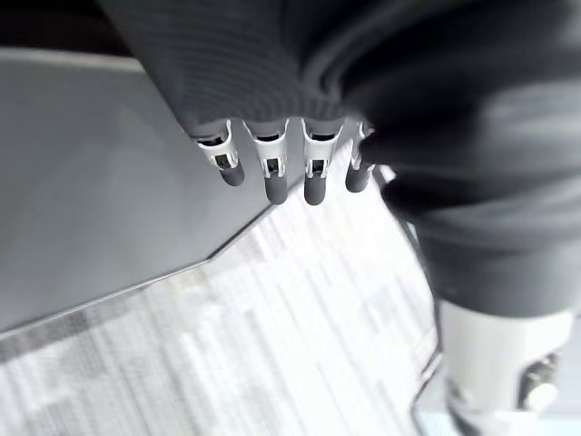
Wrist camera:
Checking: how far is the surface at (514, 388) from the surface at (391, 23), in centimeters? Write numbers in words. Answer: Ten centimetres
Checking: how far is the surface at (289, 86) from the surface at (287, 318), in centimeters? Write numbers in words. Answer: Eighty centimetres
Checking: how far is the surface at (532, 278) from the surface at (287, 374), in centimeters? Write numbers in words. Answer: Eighty-one centimetres
